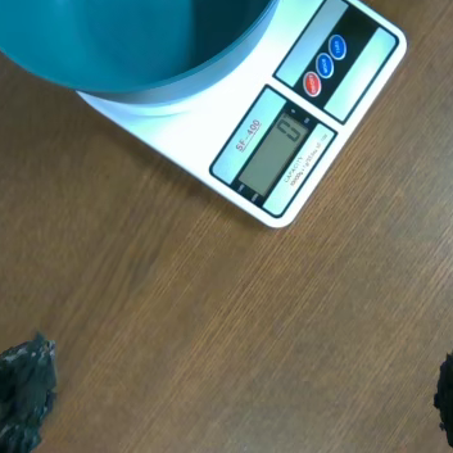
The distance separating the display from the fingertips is 18.9 cm.
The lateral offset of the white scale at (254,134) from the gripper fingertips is 0.1 cm right.
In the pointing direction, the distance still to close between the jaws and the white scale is 19.3 cm.
